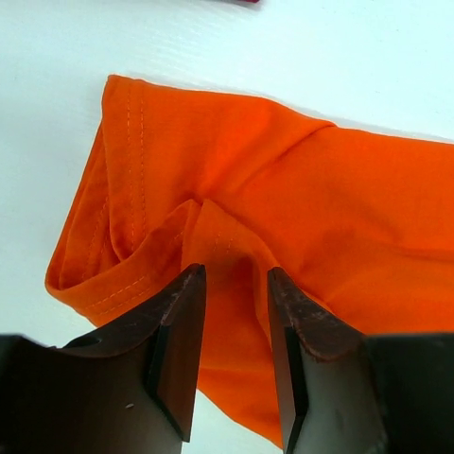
Need depth of the orange cloth @ (405,234) from the camera.
0.188 m.
For this frame, decide whether the end effector is aligned with the orange cloth @ (405,234) to within 0.05 m. Return a boolean.
False
